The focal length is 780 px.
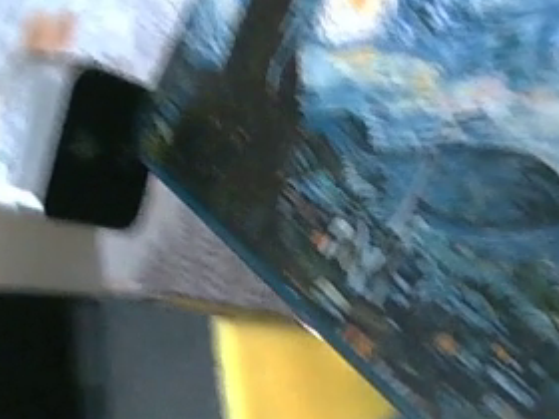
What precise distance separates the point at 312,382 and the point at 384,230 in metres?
0.038

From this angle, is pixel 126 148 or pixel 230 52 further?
pixel 126 148

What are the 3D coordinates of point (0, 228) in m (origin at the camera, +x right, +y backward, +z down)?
(-0.070, -0.200, 0.005)

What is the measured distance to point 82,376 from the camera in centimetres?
18.3

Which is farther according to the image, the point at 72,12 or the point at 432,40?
the point at 72,12

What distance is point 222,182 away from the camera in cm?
18.0

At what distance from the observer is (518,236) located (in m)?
0.127

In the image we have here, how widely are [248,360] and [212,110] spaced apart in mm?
62

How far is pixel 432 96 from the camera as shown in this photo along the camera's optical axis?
143 mm

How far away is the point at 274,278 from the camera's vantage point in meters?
0.163

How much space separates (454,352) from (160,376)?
66 mm

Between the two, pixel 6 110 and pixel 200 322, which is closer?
pixel 200 322

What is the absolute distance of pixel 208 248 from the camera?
32.1 cm

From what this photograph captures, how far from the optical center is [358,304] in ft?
0.478

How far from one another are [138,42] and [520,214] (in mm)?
302

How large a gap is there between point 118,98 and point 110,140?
0.011 m

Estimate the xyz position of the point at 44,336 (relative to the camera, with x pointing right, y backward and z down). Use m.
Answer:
(-0.054, -0.183, 0.029)

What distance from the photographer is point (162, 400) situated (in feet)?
0.545

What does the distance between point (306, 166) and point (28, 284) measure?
0.085 meters

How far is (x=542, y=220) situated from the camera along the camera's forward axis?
0.124 meters

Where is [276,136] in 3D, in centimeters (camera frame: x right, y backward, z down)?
(-0.1, -17.0, -1.6)

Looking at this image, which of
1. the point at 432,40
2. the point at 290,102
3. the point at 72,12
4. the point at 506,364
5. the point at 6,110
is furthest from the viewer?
the point at 72,12

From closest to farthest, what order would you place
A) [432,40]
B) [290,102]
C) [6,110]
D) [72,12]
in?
1. [432,40]
2. [290,102]
3. [6,110]
4. [72,12]
